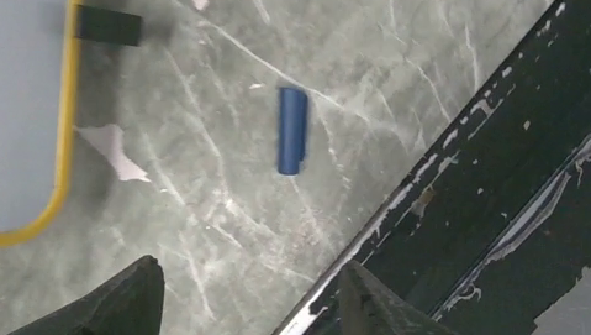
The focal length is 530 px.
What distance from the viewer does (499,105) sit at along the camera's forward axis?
279mm

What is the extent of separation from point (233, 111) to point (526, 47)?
0.150 m

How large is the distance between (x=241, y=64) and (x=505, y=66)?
133 mm

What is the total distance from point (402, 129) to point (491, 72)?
0.053 meters

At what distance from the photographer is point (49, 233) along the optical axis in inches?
10.18

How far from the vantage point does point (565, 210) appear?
11.43 inches

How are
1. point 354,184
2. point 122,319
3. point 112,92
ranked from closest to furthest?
1. point 122,319
2. point 112,92
3. point 354,184

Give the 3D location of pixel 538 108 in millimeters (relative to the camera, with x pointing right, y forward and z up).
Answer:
(125, 282, 30)

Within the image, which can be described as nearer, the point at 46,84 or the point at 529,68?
the point at 46,84

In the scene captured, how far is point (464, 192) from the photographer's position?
285 mm

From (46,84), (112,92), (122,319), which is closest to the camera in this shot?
(122,319)

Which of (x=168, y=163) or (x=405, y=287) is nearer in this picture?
(x=168, y=163)

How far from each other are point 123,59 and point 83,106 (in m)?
0.030

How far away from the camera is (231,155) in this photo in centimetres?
26.5

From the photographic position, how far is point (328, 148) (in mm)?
271

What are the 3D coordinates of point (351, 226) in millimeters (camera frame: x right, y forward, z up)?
(29, 280, -31)

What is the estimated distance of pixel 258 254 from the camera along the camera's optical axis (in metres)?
0.276

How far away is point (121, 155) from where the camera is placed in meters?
0.257

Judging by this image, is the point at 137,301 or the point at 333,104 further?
the point at 333,104

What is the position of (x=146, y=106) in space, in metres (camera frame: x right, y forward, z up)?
(-0.072, 0.255, 0.029)

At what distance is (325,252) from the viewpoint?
0.919ft

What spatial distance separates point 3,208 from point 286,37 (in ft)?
0.482

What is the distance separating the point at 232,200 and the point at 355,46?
0.319ft
